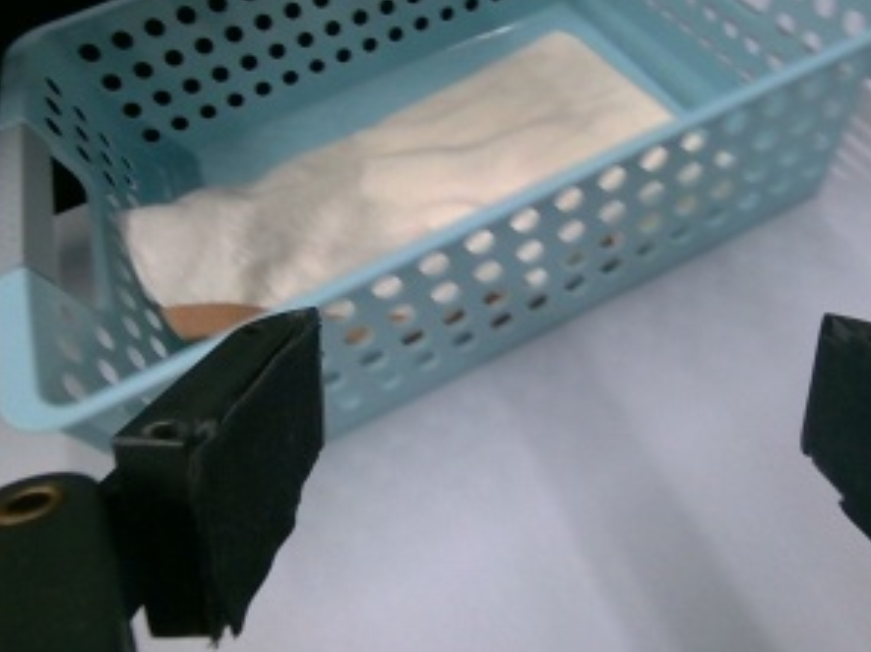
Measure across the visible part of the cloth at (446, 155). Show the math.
Physical size ≈ 23.2 cm
Edge pixels: (142, 284), (626, 79)
Size in pixels = √((626 − 142)² + (284 − 79)²) = 526 px
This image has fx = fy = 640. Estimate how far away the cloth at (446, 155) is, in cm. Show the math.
Distance from the camera = focal length × physical size / size in pixels = 640 × 23.2 / 526 = 28.2 cm
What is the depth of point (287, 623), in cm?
20.4
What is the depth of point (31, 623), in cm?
4.7
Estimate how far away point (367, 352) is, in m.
0.204
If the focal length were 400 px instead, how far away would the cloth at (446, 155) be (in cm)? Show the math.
Distance from the camera = focal length × physical size / size in pixels = 400 × 23.2 / 526 = 17.6 cm
